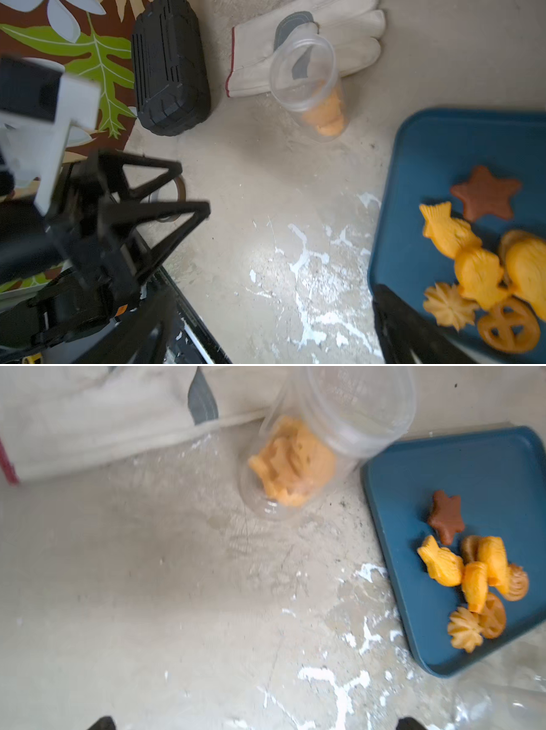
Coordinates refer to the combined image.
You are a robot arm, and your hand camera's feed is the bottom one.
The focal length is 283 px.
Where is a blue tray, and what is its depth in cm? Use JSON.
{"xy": [489, 470], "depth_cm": 34.6}
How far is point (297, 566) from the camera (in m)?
0.25
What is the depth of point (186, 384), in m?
0.21
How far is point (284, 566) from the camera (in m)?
0.24
